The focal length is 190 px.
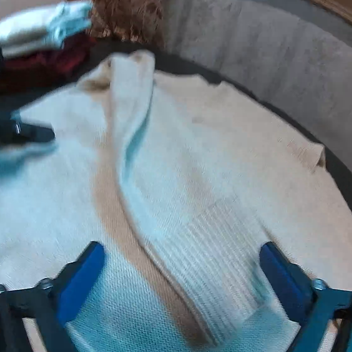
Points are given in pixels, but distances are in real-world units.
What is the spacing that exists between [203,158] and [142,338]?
0.520 feet

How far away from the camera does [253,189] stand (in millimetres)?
174

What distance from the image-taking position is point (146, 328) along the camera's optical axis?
87 millimetres

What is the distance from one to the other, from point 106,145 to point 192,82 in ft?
0.659

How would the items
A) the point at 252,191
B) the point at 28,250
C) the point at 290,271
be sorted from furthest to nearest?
the point at 252,191 > the point at 28,250 > the point at 290,271

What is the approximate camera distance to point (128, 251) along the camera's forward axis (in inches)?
4.87

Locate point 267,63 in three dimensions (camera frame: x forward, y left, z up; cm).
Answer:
(39.5, -22.9, 29.0)

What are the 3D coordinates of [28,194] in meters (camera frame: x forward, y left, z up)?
(0.135, 0.130, -0.015)

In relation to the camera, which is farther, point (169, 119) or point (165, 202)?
point (169, 119)

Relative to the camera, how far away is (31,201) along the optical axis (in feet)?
0.433

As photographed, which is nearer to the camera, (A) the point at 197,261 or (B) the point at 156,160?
(A) the point at 197,261

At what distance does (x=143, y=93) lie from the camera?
0.211 m

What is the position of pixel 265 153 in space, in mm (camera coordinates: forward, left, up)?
(214, -107, 28)

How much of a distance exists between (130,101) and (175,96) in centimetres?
8.2

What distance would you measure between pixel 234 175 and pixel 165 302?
12.9 cm

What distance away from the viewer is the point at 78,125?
0.647ft

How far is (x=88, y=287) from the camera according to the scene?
0.084 meters

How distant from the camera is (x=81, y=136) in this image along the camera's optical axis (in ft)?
0.615

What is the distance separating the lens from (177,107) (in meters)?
0.239

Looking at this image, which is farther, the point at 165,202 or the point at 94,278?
the point at 165,202

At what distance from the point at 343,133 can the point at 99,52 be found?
2.128ft

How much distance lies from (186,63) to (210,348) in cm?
51.2

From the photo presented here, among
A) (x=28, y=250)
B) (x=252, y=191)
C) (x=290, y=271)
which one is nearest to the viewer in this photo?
(x=290, y=271)
